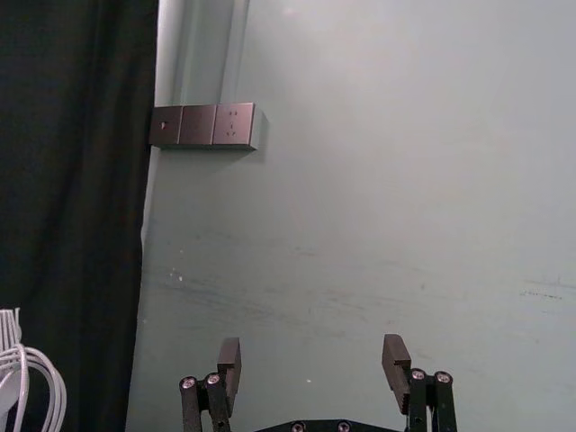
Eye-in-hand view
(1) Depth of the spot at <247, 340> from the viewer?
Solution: 714 mm
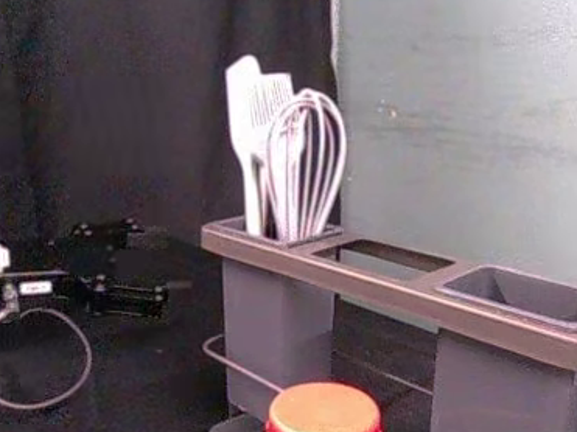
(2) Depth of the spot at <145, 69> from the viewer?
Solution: 911 mm
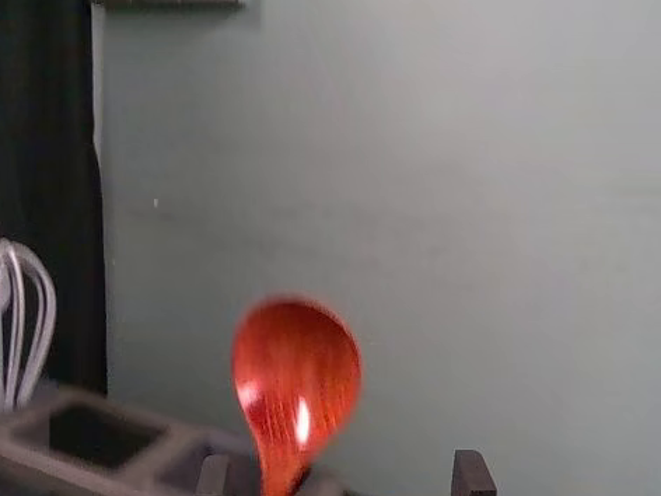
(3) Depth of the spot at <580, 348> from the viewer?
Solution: 689 mm
